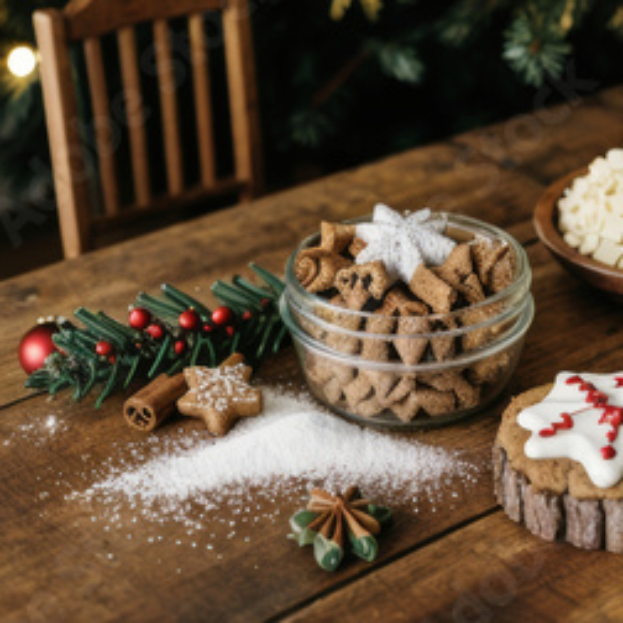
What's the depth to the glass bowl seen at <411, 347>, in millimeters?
1205 mm
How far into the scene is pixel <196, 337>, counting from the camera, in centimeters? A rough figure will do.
131 cm
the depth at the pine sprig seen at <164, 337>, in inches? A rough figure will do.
52 in
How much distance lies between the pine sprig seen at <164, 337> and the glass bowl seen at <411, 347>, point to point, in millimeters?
201 mm
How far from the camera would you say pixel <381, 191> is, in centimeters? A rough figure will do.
157 cm
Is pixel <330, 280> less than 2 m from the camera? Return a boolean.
True
